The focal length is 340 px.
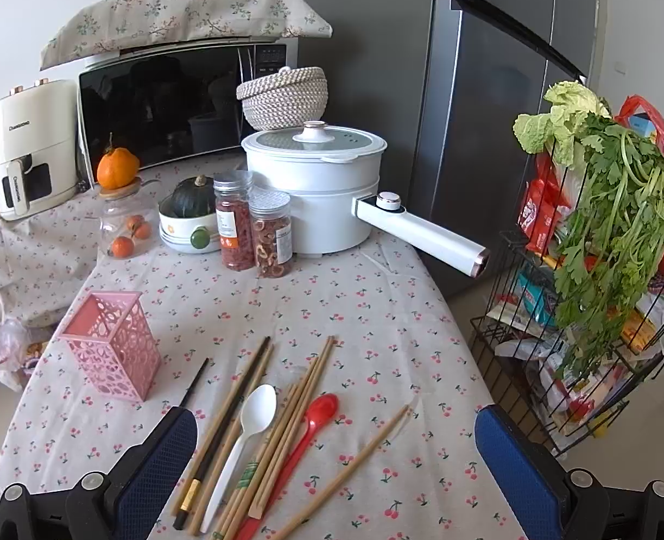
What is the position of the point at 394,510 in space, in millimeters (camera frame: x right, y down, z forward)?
(53, 198, 223)

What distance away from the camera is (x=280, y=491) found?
23.8cm

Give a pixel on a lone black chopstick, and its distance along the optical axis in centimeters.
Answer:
(197,377), 33.6 centimeters

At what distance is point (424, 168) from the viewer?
654 millimetres

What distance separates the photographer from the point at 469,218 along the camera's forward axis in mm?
773

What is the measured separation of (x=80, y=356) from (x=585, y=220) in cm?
50.8

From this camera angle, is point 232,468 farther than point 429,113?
No

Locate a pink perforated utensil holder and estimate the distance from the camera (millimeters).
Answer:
(110, 347), 254 millimeters

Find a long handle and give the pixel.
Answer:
[422,238]

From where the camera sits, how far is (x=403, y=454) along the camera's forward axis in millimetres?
272

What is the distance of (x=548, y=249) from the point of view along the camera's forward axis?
0.386 meters

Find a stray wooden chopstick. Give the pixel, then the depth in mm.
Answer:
(330, 485), 243 mm

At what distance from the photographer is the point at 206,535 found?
195 millimetres

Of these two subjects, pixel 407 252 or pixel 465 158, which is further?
pixel 465 158

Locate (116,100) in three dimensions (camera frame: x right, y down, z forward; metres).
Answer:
(-0.411, -0.344, 0.488)

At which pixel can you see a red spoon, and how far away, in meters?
(305,442), 0.281 meters

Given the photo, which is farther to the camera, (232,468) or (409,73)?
(409,73)

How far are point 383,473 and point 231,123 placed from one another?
0.705 m

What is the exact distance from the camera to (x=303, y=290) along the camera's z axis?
1.563 ft

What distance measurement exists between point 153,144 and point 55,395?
0.509 metres

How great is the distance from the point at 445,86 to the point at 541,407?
1.913 ft

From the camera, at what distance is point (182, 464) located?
0.084 metres

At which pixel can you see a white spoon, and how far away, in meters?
(258, 410), 0.299 meters
